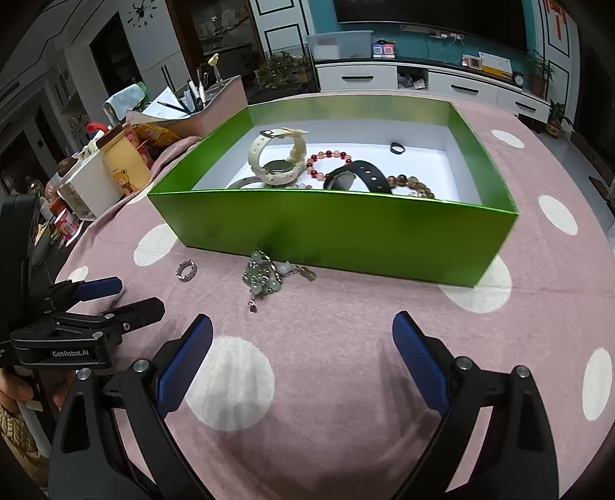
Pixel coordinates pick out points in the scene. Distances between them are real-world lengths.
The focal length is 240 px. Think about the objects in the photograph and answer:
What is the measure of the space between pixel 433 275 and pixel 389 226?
0.186 feet

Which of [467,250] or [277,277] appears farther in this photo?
[277,277]

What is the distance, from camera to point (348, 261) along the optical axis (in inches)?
6.45

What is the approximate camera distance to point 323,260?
0.564 ft

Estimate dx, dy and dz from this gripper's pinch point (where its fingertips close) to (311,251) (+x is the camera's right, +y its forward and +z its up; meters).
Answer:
(0.004, 0.038, 0.035)

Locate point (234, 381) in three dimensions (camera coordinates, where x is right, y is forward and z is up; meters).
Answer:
(-0.047, 0.137, -0.088)

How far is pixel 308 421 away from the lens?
4.46 inches

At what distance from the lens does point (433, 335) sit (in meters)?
0.130

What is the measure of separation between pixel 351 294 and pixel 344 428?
91mm

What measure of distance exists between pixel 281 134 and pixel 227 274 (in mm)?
145

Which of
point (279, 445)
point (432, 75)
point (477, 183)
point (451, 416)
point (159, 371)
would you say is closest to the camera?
point (451, 416)

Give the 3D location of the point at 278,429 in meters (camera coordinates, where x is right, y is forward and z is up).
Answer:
(-0.016, 0.112, -0.109)

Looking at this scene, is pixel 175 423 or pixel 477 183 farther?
pixel 477 183

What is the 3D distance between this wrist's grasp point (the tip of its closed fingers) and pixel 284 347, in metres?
0.036

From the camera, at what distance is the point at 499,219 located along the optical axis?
9.3 centimetres

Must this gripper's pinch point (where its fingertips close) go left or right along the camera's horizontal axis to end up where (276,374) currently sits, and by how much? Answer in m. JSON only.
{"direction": "left", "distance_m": 0.019}

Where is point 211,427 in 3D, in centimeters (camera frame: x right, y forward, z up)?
(-6.1, 11.6, -11.8)

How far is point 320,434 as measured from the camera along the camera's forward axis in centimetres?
10.7

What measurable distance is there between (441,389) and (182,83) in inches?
119.19

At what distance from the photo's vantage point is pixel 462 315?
0.434 feet

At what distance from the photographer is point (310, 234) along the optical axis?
153mm

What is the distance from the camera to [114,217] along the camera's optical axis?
32.7 centimetres

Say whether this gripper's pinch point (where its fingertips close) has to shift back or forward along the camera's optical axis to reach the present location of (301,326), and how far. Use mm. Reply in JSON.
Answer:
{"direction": "forward", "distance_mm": 26}

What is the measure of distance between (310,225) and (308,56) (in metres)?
2.086

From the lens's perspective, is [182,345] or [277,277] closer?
[182,345]

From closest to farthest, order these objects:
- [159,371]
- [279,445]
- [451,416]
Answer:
1. [451,416]
2. [159,371]
3. [279,445]

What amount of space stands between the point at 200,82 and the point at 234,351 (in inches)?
22.07
